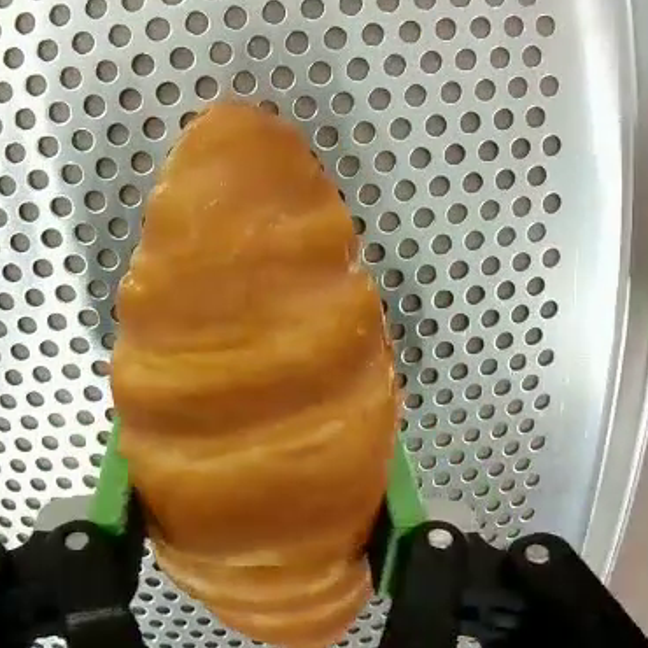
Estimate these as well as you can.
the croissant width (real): 5.3 cm
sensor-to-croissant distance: 10.6 cm
